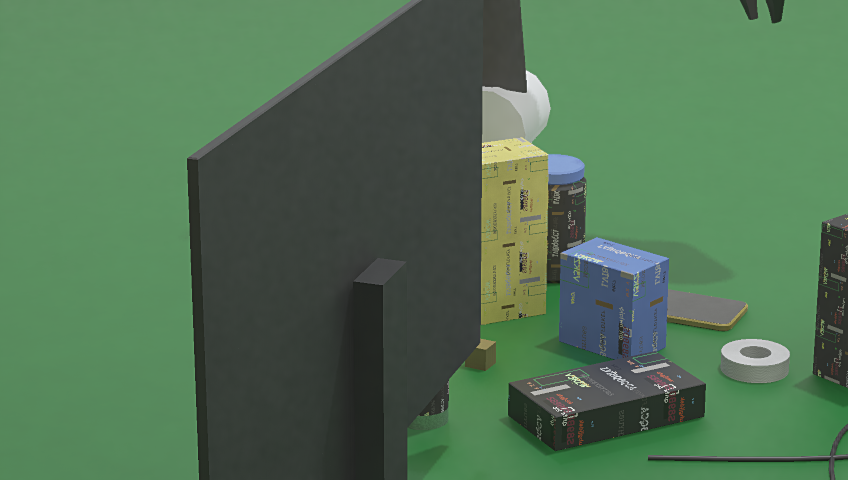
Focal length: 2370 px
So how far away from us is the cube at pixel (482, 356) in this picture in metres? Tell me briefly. 2.40 m or so.
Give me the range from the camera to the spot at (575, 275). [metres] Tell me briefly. About 2.44 m from the camera.
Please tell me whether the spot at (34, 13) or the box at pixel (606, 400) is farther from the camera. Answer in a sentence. The spot at (34, 13) is the farther one.
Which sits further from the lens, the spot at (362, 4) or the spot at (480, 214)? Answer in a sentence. The spot at (362, 4) is further away.
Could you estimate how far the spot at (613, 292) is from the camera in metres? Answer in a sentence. The depth is 2.41 m.
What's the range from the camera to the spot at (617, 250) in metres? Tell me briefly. Close to 2.45 m.
